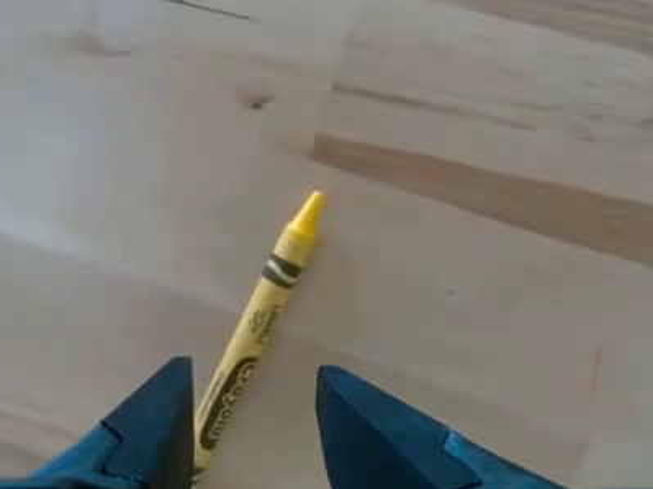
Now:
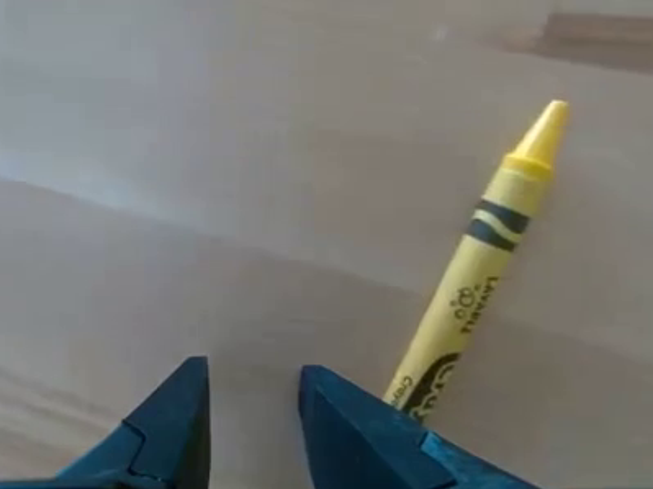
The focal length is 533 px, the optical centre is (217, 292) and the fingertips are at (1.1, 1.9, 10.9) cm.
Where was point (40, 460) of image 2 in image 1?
out of view
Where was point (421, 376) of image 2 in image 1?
[230, 372]
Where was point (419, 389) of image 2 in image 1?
[228, 381]
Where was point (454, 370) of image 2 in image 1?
[253, 368]
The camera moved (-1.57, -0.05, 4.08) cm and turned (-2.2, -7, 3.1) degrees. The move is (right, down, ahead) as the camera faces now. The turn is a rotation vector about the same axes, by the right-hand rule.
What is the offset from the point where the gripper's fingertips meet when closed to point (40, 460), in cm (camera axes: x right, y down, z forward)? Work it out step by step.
Same point in image 1: out of view, so can't triangulate
Depth by eye ~ 13.2 cm
Right of the camera = (x - centre x) * depth / focal length = (40 - 217) * 13.2 / 533 = -4.4 cm
Down from the camera = (y - centre y) * depth / focal length = (460 - 292) * 13.2 / 533 = 4.2 cm
From the fingertips = (right, down, depth) - fingertips = (-4.4, 4.2, 13.2) - (1.1, 1.9, 10.9) = (-5.5, 2.3, 2.3) cm
Between the fingers? no
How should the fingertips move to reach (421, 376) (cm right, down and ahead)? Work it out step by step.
Same point in image 1: (230, 372)
Lens distortion: small
With the camera's turn undone = (230, 372) rotated by (2.2, 7, -3.1) degrees = (299, 349)
Parallax in x = 299 - 421 = -122 px
Pixels from centre = 299 - 217 = 82 px
Depth = (focal length * move right - pixels from centre * move ahead) / parallax = (533 * (-1.57) - 82 * 4.08) / (-122) = (-836.81 - 334.56) / (-122) = -1171.37 / (-122) = 9.6 cm
Right of the camera = (x - centre x) * depth / focal length = (421 - 217) * 9.6 / 533 = 3.7 cm
Down from the camera = (y - centre y) * depth / focal length = (376 - 292) * 9.6 / 533 = 1.5 cm
From the fingertips = (right, down, depth) - fingertips = (3.7, 1.5, 9.6) - (1.1, 1.9, 10.9) = (2.6, -0.4, -1.3) cm
Between the fingers? maybe
